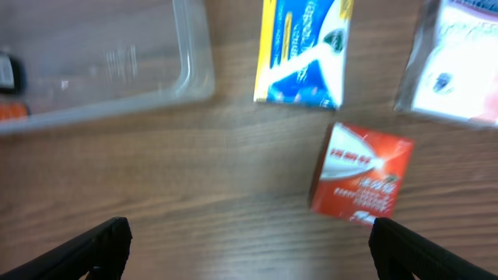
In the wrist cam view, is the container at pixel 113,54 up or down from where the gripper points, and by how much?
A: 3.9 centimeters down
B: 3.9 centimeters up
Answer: B
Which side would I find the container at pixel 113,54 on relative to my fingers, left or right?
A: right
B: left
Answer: B
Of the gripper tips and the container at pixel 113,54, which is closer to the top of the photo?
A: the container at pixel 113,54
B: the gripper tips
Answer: A
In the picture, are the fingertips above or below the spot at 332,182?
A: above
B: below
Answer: B
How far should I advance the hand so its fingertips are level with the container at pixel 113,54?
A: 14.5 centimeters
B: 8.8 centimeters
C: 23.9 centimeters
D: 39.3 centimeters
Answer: C
